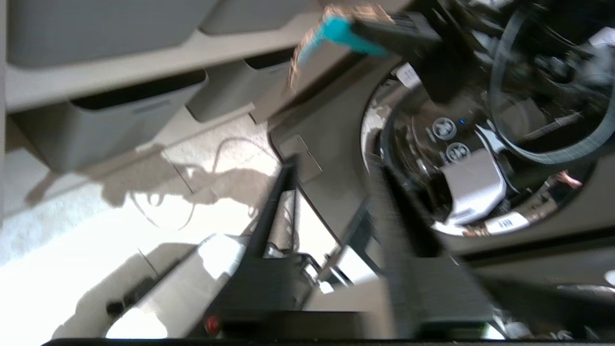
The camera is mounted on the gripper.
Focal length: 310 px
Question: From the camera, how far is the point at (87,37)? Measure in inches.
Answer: 13.4 inches.

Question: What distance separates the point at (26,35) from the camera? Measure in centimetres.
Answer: 29.0 centimetres.

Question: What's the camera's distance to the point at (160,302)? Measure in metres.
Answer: 0.522 metres.

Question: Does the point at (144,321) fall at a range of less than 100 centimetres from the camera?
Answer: Yes.

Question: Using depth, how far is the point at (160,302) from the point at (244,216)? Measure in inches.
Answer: 19.1 inches.

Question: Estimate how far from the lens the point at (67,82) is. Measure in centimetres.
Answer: 37.1 centimetres.

